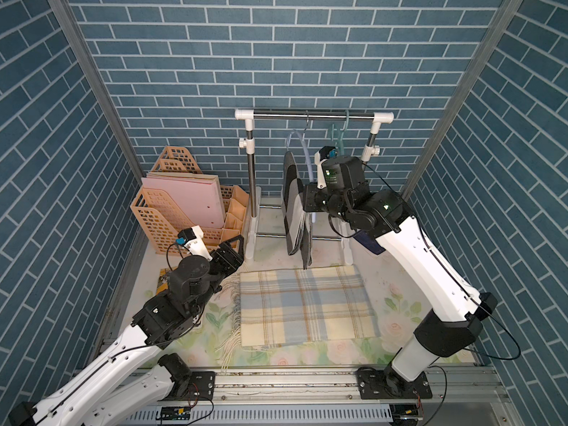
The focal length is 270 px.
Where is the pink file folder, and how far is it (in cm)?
(200, 203), 92.3 cm
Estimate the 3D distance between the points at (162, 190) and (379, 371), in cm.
86.6
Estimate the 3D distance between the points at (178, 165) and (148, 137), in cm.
18.3
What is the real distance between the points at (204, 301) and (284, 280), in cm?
45.2
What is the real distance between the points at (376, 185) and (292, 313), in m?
0.721
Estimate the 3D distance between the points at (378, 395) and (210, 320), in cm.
53.9
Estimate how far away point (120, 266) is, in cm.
102.6
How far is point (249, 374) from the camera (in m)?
0.782
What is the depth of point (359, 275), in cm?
98.0
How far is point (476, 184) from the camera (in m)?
0.842
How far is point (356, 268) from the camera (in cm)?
98.3
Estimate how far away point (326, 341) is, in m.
0.829
